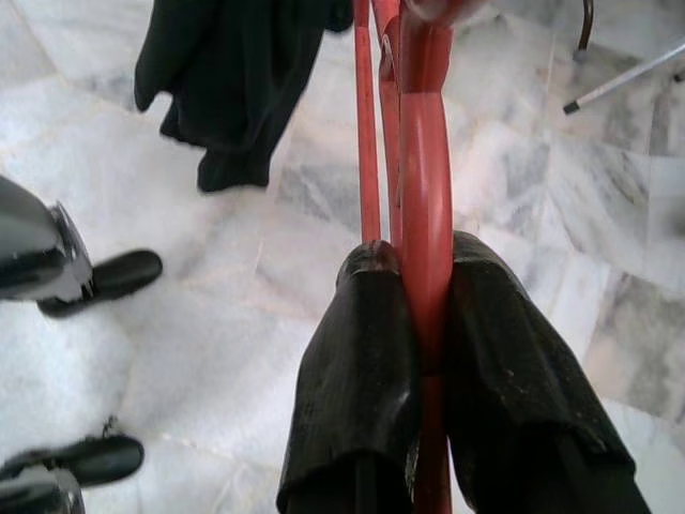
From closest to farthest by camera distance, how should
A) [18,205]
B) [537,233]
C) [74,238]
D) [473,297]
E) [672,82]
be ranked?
1. [473,297]
2. [18,205]
3. [74,238]
4. [537,233]
5. [672,82]

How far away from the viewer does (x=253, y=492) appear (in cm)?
69.8

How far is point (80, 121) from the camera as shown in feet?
2.49

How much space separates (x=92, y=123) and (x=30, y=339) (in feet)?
1.25

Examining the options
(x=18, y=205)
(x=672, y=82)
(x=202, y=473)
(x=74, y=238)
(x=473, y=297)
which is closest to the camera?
(x=473, y=297)

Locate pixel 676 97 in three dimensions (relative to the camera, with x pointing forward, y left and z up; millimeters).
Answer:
(1169, -917, 421)

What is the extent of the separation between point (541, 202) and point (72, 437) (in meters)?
1.00

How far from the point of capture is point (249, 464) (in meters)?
0.70

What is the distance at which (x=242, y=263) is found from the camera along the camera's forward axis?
77.1 centimetres

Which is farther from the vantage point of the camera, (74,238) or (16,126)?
(16,126)

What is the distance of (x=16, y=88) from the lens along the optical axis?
29.38 inches

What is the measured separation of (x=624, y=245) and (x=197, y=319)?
966 millimetres

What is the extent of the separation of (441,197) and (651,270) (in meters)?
1.19

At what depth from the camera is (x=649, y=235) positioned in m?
1.04

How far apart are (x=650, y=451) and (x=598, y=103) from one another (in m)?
0.82

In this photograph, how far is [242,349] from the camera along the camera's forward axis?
738 millimetres

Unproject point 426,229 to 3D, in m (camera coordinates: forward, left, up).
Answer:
(0.070, -0.014, 0.004)

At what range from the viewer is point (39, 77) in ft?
2.49

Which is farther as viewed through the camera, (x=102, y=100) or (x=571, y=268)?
(x=571, y=268)

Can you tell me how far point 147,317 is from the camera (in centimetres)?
70.9

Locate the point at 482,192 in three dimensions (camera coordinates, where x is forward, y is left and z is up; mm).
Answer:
(937, -307, 130)

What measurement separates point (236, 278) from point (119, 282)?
0.606 feet

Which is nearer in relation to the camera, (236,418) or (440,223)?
(440,223)
